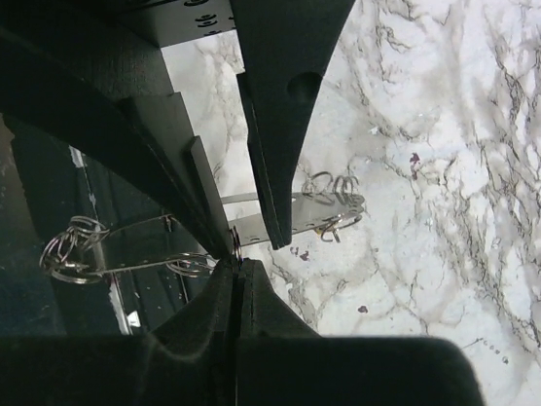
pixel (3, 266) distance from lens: 14 in
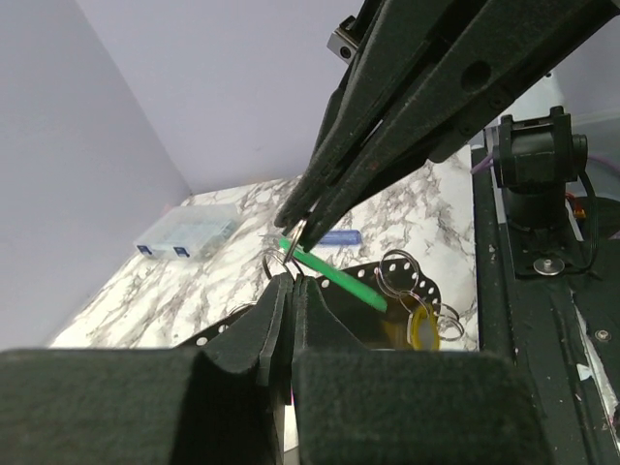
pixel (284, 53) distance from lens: 29 in
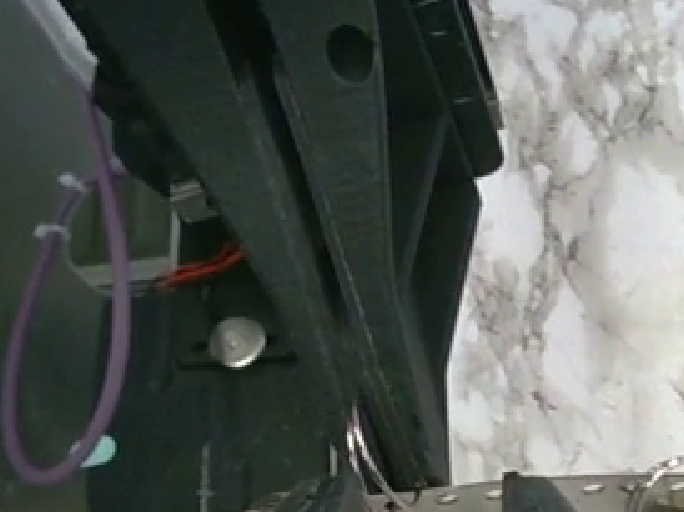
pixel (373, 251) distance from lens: 7 in
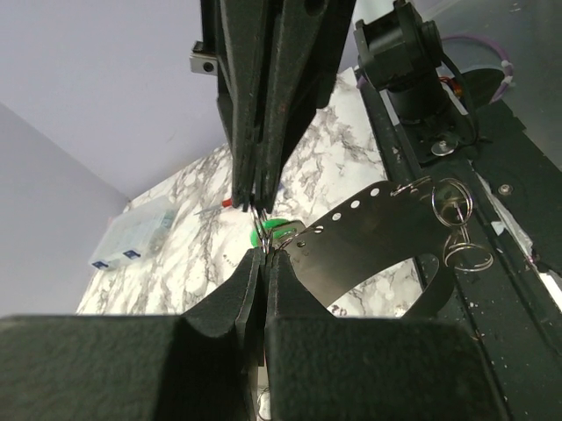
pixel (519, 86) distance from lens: 16 in
